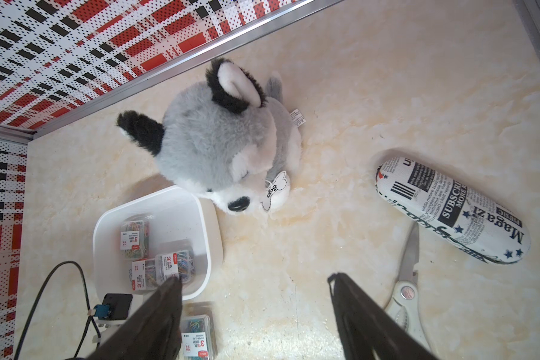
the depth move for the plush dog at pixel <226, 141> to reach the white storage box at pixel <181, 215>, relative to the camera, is farther
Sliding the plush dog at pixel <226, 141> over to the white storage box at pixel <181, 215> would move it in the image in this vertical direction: down.
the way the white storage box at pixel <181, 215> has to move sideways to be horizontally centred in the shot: right.
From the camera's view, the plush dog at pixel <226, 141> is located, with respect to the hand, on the left.
